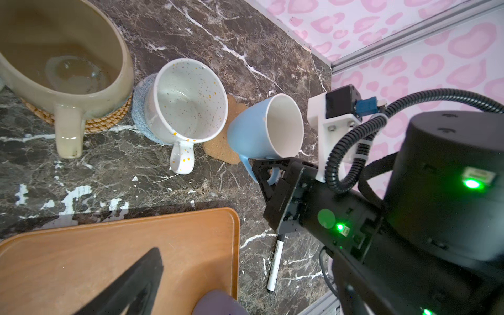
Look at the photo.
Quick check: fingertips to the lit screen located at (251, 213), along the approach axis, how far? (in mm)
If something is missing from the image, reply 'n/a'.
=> n/a
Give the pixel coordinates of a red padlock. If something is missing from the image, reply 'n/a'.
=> n/a
